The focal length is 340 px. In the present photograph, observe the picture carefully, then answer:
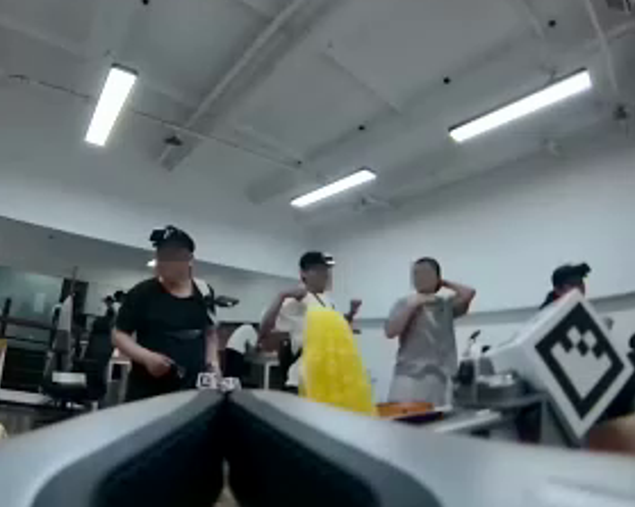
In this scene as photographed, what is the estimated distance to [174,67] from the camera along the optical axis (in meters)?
2.841

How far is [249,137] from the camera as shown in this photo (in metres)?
3.972

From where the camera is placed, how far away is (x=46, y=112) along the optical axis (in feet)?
10.469

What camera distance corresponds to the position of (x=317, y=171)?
4.351 metres

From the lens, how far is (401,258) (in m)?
4.838

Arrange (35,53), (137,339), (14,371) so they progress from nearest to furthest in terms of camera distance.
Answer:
(137,339) < (35,53) < (14,371)

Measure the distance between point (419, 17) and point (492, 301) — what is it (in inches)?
122.51

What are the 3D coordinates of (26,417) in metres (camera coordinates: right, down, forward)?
(-2.634, 1.695, 2.378)

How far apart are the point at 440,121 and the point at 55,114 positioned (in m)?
4.630

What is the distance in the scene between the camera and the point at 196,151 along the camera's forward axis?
4.158 metres

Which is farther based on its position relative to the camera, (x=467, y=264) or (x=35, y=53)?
(x=467, y=264)

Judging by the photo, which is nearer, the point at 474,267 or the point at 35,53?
the point at 35,53

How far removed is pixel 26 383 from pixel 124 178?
10.171 feet

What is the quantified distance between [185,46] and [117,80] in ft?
3.310

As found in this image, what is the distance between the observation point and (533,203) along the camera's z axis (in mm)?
3942

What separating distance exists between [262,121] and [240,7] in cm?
144.8

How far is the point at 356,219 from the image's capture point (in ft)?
17.714

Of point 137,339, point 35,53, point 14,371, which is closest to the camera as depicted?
point 137,339

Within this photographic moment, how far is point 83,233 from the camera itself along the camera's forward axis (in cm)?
344.9

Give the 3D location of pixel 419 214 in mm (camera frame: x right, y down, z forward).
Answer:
(1398, -507, 4787)

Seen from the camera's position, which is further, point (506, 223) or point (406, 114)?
point (506, 223)

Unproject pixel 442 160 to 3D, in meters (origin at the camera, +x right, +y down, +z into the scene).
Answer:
(1.546, -1.093, 4.175)

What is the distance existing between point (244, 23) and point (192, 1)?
0.483 metres
